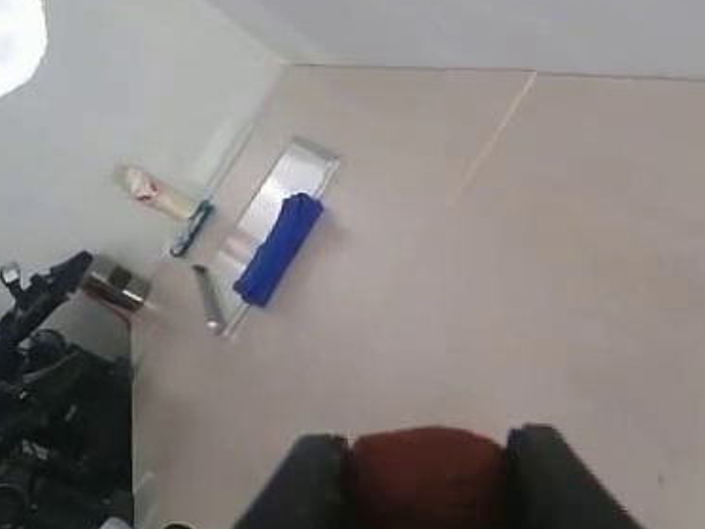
Which is closest to the camera between the spot at (246, 186) and the spot at (498, 163)?

The spot at (498, 163)

Can you tell how far the spot at (169, 290) is from the camera? Roughly is fine.

1.9 m

Guess how far the spot at (203, 131) is from the lens. Roughly is fine.

2.0 m

Would the spot at (261, 176) be farther from the viewpoint than the spot at (103, 244)?

Nope

